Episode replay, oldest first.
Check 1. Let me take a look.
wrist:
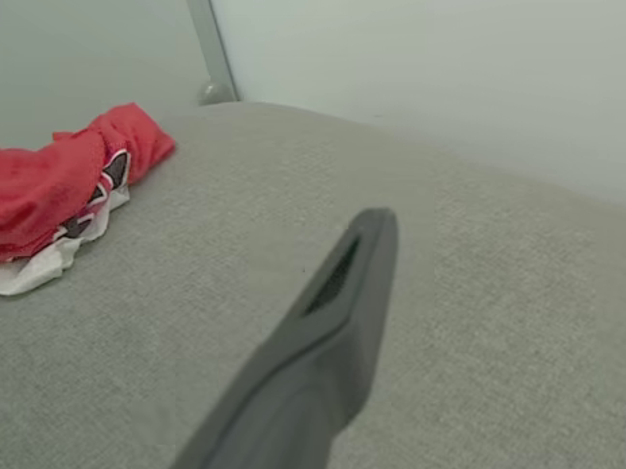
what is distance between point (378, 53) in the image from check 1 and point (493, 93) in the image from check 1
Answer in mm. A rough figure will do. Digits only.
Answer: 169
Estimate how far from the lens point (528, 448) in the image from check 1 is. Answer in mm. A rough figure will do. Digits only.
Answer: 260
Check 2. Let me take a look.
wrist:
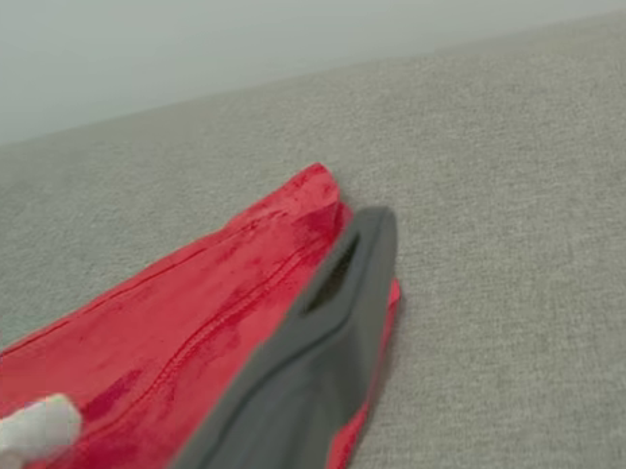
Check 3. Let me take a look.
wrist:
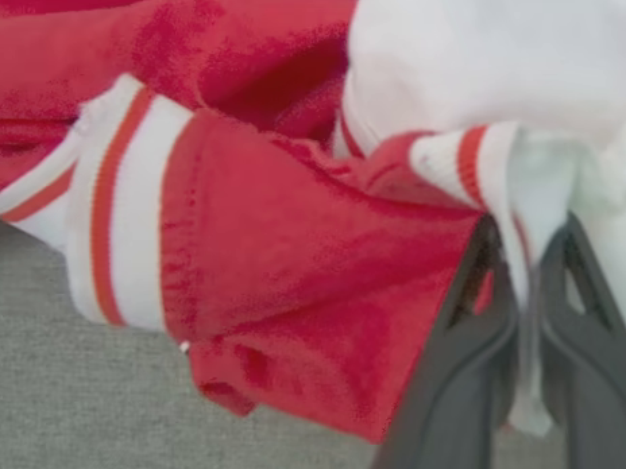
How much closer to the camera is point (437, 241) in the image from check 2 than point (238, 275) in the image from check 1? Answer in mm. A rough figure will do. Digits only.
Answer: 104
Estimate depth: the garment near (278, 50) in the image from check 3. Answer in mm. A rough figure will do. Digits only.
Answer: 163
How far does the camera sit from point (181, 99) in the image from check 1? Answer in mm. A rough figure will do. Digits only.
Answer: 1027
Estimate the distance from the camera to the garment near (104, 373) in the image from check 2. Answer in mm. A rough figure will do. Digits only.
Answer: 318
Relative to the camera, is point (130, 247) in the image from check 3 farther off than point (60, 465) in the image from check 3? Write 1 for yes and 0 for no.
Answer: 0
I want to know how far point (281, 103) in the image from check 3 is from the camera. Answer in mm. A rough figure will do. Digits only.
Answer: 174
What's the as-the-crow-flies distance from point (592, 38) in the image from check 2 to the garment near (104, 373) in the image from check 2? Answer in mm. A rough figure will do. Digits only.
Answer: 327
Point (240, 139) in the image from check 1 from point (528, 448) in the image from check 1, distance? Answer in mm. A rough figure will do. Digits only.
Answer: 398
